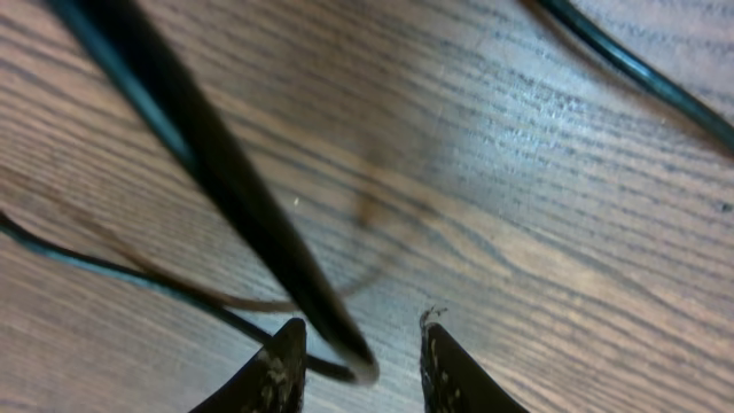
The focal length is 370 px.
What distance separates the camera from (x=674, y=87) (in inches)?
3.97

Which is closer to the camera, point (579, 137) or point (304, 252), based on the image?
point (579, 137)

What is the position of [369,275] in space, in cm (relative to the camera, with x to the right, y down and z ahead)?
(0.0, 2.4, 12.9)

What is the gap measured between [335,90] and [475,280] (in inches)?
3.01

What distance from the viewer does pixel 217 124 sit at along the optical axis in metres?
0.116

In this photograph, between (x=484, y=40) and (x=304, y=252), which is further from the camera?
(x=304, y=252)

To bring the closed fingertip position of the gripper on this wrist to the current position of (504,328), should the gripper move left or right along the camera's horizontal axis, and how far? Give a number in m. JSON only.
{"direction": "right", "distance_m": 0.049}

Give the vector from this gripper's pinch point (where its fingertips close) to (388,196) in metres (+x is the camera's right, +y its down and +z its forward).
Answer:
(0.007, -0.037, 0.024)

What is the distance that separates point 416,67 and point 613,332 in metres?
0.111

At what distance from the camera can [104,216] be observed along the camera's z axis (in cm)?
13.0

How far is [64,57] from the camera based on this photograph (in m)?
0.114

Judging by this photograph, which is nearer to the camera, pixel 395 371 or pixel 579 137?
pixel 579 137

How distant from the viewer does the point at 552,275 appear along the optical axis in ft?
0.402

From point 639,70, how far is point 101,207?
0.174 meters

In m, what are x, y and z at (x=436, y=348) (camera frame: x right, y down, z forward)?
(0.014, 0.029, 0.077)

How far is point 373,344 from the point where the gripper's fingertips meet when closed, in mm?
46

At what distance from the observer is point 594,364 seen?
0.434 feet

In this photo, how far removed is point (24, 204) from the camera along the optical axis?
0.432 ft

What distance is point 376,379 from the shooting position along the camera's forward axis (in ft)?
0.470

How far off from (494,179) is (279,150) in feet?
0.221

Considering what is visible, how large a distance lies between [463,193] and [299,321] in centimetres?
6.2

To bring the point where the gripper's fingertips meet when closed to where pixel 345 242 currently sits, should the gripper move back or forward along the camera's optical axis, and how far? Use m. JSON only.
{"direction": "forward", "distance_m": 0.030}

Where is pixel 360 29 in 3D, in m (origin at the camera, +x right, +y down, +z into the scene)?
(-0.002, -0.050, 0.104)

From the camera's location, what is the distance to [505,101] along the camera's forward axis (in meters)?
0.107
